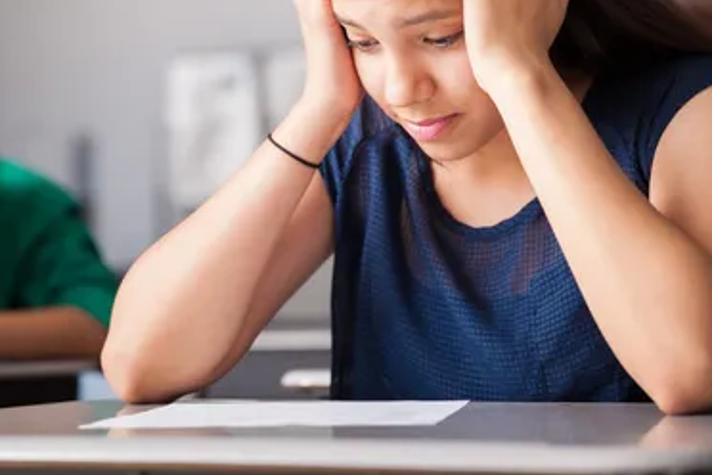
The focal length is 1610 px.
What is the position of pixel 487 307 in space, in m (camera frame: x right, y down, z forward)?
(0.11, 0.06, 1.39)

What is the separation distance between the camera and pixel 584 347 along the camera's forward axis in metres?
1.34

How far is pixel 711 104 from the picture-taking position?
1292 mm

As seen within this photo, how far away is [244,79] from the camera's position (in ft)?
15.0

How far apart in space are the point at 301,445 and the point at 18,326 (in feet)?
5.56

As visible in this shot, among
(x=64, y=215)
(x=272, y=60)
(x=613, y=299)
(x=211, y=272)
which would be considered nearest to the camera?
(x=613, y=299)

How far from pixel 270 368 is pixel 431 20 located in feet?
2.91

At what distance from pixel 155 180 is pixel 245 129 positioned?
0.41 meters

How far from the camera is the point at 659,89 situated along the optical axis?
134 cm

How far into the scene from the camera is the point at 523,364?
4.47ft

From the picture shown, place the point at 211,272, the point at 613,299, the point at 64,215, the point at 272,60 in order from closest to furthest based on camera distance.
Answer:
the point at 613,299 → the point at 211,272 → the point at 64,215 → the point at 272,60

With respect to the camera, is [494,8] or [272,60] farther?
[272,60]

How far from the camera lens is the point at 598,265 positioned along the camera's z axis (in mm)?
1165

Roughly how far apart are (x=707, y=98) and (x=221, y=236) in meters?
0.42

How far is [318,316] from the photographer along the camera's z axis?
4.23 m

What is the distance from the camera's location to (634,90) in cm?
137

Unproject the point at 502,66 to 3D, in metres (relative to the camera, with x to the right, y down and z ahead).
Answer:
(0.11, -0.13, 1.24)

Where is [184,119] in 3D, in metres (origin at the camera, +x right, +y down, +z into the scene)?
(-0.50, -0.35, 4.70)

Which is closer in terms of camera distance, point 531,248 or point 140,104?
point 531,248

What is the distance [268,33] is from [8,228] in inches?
82.2

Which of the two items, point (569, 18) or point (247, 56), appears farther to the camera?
point (247, 56)

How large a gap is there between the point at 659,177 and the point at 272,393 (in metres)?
0.87

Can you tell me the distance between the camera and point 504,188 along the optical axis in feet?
4.68
